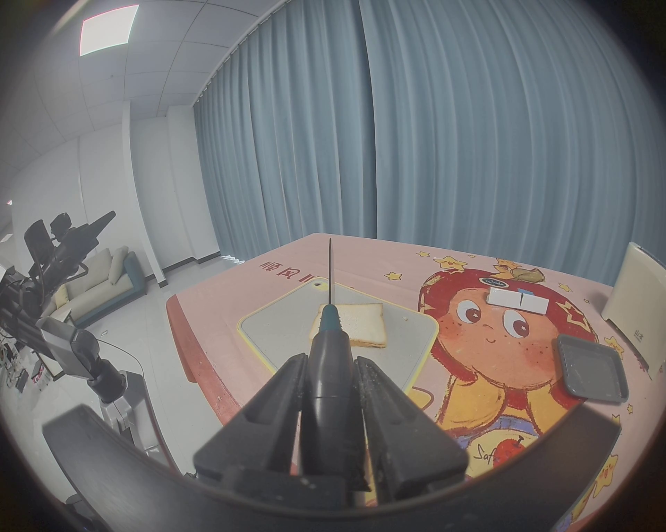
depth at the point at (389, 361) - 7.4 in
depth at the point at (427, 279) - 13.7 in
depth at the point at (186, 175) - 90.6 in
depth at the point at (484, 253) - 31.0 in
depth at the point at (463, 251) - 33.9 in
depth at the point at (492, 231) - 28.5 in
